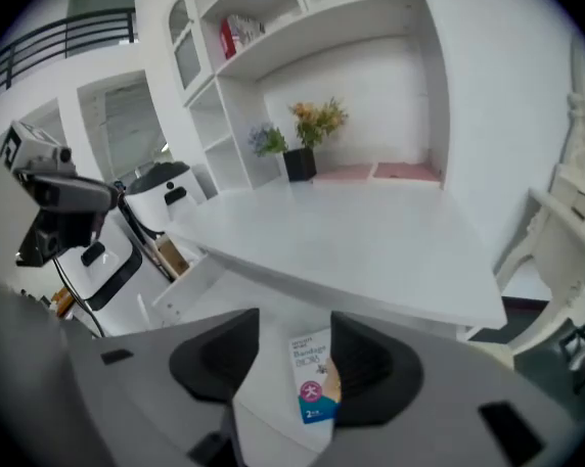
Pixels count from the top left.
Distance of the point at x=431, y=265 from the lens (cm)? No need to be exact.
16

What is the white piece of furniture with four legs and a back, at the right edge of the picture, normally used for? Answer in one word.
Sitting

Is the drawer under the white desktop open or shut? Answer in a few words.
It is open.

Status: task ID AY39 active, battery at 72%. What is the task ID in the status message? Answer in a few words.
AY39

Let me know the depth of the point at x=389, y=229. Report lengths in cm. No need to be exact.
24

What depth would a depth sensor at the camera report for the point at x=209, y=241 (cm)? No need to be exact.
38

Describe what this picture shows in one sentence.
A gripper holds a small bandage box near an open drawer of a white desk, with a robot arm on the left and flowers in a dark pot on the desk.

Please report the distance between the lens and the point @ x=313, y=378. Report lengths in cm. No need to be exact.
18

